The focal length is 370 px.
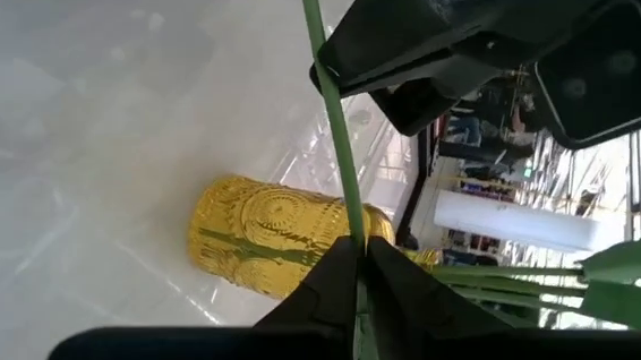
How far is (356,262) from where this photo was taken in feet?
0.279

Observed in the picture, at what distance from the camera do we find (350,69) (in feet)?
0.356

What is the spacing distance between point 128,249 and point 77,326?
3.6 cm

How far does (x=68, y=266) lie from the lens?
5.65 inches

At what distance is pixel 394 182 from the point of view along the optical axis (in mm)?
604

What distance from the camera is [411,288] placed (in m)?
0.071

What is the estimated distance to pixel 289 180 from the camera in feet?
0.975

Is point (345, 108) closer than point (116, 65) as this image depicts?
No

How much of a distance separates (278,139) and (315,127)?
56 millimetres

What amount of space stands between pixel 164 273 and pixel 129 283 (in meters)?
0.022

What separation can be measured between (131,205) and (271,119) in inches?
4.58

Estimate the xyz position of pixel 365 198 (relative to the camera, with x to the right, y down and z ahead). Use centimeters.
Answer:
(6.0, 2.5, 48.7)

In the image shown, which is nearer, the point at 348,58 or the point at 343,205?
the point at 348,58

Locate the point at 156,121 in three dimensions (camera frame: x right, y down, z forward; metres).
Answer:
(-0.076, -0.027, 0.172)

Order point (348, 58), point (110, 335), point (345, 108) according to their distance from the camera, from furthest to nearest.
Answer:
1. point (345, 108)
2. point (348, 58)
3. point (110, 335)

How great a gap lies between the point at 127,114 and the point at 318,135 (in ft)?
0.615

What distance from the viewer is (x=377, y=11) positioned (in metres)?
0.109

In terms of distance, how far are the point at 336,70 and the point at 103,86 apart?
0.322 ft

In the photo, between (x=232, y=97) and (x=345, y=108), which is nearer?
(x=232, y=97)

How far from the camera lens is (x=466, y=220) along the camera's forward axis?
143.92 inches

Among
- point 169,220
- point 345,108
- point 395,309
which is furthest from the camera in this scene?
point 345,108

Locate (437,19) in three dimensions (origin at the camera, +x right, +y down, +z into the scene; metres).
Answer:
(0.034, -0.047, 0.107)

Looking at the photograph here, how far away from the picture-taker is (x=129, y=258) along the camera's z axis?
0.170 metres
